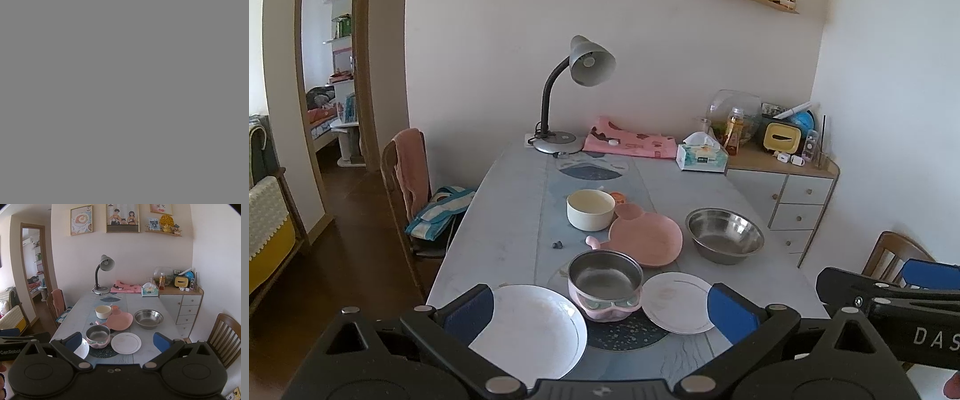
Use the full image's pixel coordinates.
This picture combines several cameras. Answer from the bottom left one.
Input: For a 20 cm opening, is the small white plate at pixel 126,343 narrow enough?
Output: Yes.
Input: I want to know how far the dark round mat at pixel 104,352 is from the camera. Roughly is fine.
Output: 51 cm.
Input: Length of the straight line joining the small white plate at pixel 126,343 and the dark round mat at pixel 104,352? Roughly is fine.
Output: 13 cm.
